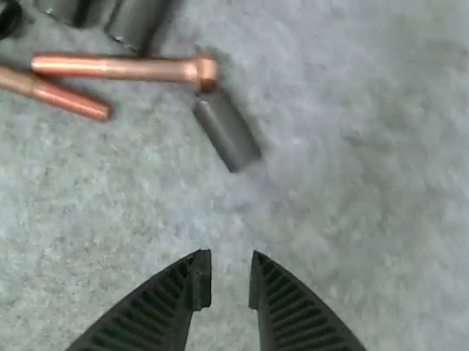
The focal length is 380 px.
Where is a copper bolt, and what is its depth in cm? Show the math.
Position in the image: (199, 70)
Endpoints: (35, 54), (218, 73)
Apparent size = √((218 - 35)² + (73 - 54)²) = 184 px
Real size ≈ 7.5 cm
Depth = focal length × real size / apparent size = 380 × 7.5 / 184 = 15.5 cm
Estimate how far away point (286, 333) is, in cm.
9.2
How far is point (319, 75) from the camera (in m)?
0.184
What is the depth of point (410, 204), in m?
0.207
